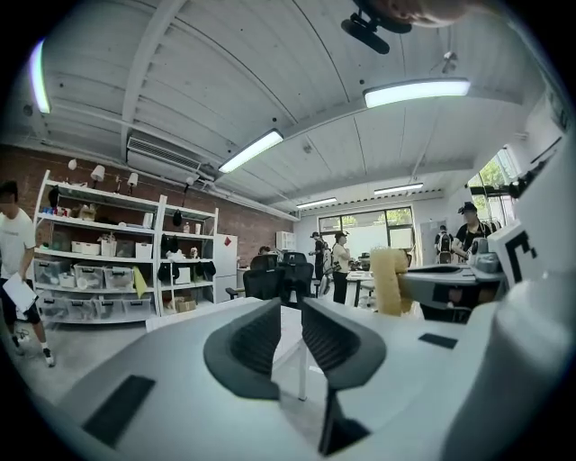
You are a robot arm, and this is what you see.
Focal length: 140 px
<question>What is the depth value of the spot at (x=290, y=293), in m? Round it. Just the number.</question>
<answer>1.61</answer>
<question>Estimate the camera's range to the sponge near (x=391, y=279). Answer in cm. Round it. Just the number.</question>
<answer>13</answer>
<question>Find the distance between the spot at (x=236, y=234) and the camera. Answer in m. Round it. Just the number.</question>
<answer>3.44</answer>
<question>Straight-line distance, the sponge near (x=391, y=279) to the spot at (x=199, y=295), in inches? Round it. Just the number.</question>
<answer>125</answer>
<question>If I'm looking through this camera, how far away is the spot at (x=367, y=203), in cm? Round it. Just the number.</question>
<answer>413</answer>
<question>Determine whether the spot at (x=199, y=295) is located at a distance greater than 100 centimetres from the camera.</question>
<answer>Yep</answer>
